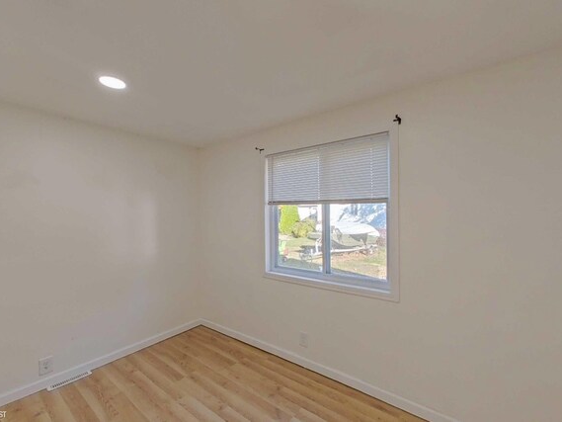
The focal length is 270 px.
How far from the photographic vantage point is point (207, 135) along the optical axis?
120 inches

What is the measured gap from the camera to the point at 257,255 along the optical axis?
294cm

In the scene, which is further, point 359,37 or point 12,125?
point 12,125

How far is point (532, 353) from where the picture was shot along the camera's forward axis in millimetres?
1495

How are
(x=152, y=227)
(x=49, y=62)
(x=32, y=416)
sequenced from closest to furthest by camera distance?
(x=49, y=62), (x=32, y=416), (x=152, y=227)

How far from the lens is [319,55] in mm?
1546

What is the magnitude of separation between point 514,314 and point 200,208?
3.26 metres

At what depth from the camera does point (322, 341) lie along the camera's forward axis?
240cm

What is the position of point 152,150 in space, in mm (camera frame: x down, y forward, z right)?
(-682, 3141, -1450)

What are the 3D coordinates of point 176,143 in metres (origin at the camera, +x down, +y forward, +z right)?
(-0.82, 3.36, -1.27)

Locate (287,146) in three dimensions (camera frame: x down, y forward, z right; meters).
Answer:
(-0.63, 2.66, 0.07)

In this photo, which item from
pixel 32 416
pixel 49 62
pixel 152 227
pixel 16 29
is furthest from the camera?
pixel 152 227

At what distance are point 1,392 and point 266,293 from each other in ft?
7.08

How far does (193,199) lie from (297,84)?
222 cm

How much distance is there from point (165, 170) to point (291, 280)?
77.5 inches

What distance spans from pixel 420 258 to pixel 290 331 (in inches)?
56.7

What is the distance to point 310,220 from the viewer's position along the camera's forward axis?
2641 millimetres

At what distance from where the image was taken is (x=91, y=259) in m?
2.65

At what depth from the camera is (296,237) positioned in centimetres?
277

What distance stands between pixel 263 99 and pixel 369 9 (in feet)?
3.52

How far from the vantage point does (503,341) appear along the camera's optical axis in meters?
1.58

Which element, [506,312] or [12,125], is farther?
[12,125]

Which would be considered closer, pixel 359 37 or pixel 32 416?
pixel 359 37
